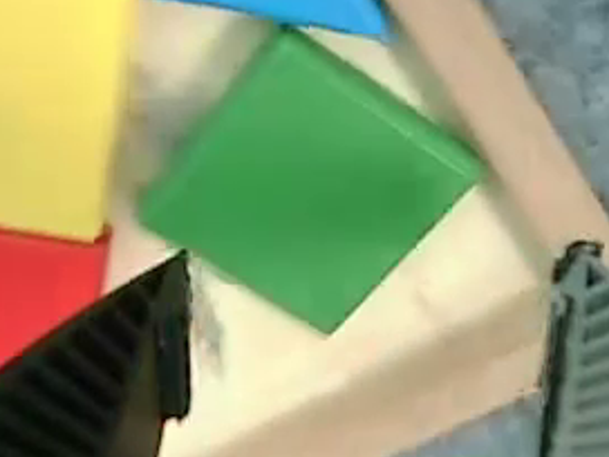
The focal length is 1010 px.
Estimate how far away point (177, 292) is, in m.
0.125
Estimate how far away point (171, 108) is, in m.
0.146
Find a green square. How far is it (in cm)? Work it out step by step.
Position in the image: (310, 180)
Endpoints: (209, 113), (401, 257)
Size in the image = sqrt((401 - 209)^2 + (257 - 113)^2) = 240 px
Real size ≈ 3.5 cm
Distance = focal length * real size / size in the image = 1010 * 3.5 / 240 = 14.7 cm
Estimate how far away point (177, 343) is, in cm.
12.2
